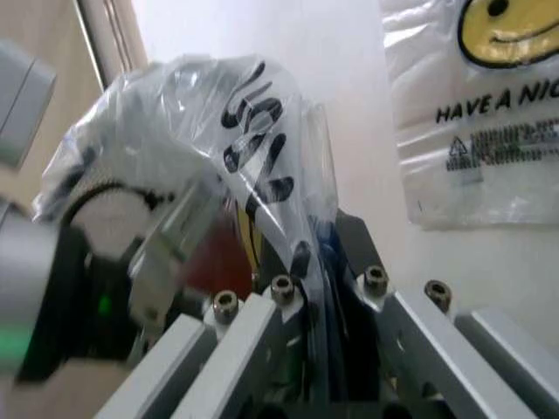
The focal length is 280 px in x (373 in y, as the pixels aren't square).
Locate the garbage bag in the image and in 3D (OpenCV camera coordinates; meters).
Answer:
(219, 132), at (-0.027, -0.028, 0.135)

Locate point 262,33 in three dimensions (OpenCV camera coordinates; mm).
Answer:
(-26, -246, 524)

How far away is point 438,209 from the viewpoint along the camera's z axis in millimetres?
406

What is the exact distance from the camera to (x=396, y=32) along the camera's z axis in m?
0.376

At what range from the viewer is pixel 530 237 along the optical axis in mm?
347

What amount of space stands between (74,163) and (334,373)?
202 millimetres

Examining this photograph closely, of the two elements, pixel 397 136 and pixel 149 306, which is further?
pixel 397 136

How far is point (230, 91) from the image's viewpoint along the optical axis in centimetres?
13.8

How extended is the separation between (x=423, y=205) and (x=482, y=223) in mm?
75

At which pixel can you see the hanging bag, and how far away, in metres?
[472, 113], 0.347 metres

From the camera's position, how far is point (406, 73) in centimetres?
38.2

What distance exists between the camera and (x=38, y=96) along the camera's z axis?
0.461 feet

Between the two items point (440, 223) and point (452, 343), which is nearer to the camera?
point (452, 343)

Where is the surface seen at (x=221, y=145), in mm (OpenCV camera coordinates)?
(-26, -23, 132)

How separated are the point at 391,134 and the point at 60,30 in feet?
5.961

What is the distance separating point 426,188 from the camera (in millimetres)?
410

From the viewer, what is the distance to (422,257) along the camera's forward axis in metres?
0.441

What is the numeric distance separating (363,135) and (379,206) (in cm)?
9.0

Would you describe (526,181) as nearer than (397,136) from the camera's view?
Yes
